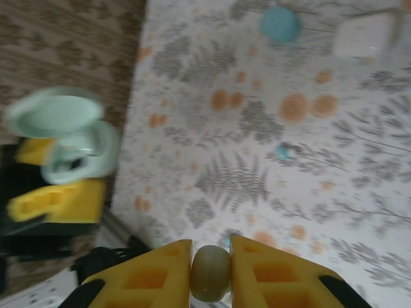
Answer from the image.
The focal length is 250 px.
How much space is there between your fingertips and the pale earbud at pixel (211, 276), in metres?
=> 0.013m
